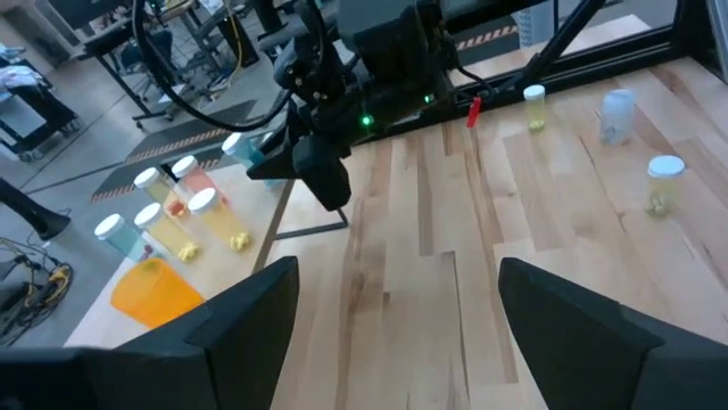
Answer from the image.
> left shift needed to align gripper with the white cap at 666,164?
no
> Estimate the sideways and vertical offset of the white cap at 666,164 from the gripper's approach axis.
You'd move 27 centimeters right and 2 centimeters down.
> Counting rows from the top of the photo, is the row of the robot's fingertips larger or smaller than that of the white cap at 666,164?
The row number is larger for the robot's fingertips.
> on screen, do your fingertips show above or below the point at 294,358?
In the photo, the fingertips are above the point at 294,358.
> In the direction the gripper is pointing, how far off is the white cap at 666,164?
About 24 centimeters, forward only.
